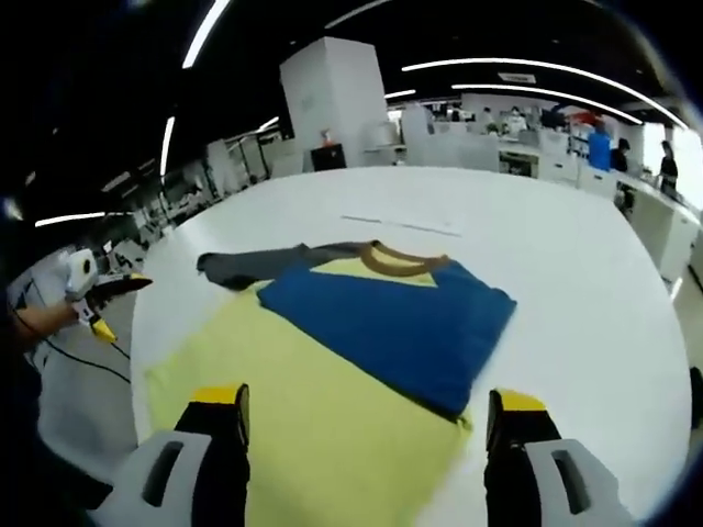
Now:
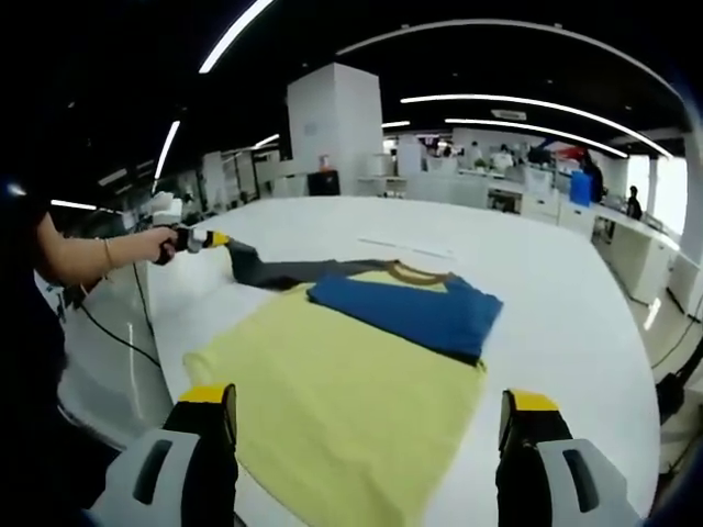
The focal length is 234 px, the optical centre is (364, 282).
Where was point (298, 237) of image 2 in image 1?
[279, 221]
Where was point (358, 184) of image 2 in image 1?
[365, 156]
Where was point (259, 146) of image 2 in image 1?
[264, 129]
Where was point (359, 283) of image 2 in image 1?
[323, 277]
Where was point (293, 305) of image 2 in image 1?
[245, 311]
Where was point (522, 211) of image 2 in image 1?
[539, 175]
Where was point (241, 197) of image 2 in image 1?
[250, 180]
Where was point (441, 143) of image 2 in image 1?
[449, 109]
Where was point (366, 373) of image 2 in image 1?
[297, 415]
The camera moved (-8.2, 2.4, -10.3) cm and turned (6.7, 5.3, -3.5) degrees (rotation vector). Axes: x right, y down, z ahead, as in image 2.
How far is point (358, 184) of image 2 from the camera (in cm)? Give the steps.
Same point in image 1: (365, 156)
Lens distortion: too large to triangulate
Depth by eye ≈ 295.7 cm
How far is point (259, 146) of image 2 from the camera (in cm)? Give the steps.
Same point in image 1: (264, 129)
Lens distortion: too large to triangulate
Depth by eye ≈ 461.6 cm
